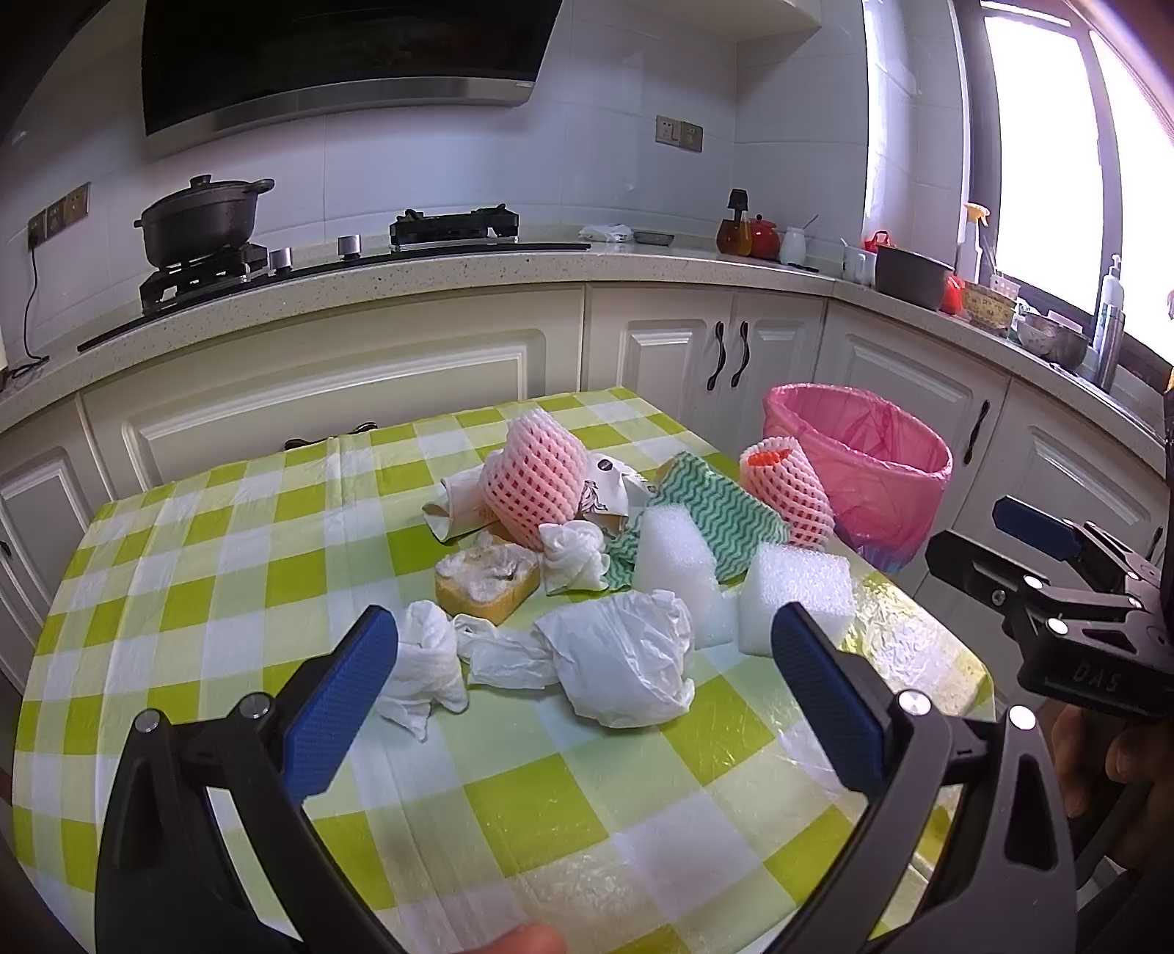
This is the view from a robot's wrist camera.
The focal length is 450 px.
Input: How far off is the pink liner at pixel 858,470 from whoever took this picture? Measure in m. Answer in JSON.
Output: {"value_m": 0.362}
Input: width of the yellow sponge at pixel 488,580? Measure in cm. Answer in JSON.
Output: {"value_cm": 7.0}
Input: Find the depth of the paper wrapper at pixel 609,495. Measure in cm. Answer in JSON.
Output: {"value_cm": 35.4}
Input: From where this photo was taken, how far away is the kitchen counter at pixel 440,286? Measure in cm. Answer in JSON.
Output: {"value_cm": 47.7}
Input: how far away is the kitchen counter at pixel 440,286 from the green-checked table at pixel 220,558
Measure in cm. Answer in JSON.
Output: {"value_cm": 37.9}
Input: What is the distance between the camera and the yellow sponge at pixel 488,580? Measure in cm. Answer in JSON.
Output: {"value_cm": 28.8}
